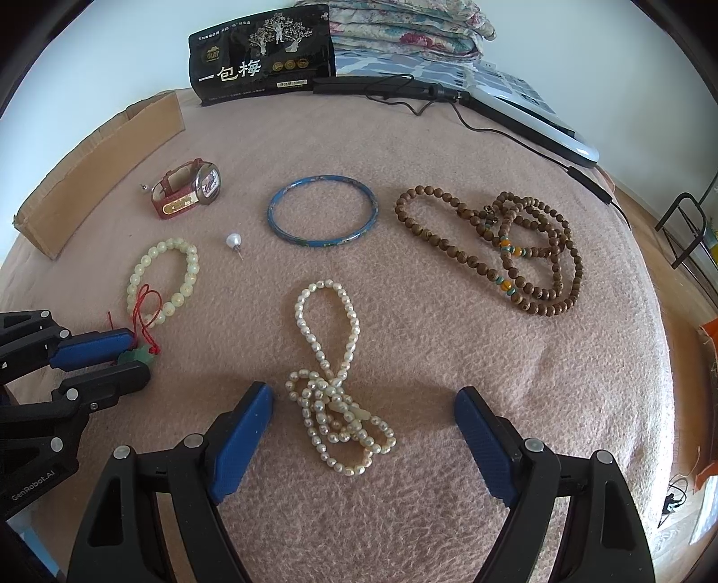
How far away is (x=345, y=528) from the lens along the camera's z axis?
0.085 m

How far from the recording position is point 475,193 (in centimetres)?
18.6

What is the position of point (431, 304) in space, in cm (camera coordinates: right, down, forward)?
(3.5, -0.3, 13.5)

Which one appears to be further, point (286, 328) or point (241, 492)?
point (286, 328)

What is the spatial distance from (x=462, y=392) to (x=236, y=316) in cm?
11.0

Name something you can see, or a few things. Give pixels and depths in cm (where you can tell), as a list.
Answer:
- pearl necklace [340, 403]
- cable [588, 184]
- blue bangle [323, 210]
- pearl stud [234, 239]: 14.3 cm
- brown bead necklace [515, 278]
- red-strapped watch [186, 192]: 15.5 cm

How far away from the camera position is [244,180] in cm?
18.4

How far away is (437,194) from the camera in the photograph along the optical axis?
169 millimetres

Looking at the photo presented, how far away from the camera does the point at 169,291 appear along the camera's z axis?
133 millimetres

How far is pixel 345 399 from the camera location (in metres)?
0.111

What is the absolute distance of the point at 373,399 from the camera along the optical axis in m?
0.112

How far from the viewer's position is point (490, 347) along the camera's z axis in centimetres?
12.5

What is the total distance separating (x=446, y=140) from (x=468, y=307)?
0.201 meters

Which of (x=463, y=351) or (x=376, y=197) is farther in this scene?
(x=376, y=197)

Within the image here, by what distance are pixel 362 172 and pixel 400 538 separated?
223 mm

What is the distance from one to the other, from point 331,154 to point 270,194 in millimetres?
69

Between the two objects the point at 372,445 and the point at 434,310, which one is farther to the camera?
the point at 434,310

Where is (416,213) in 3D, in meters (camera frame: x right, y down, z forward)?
(0.036, -0.063, 0.168)
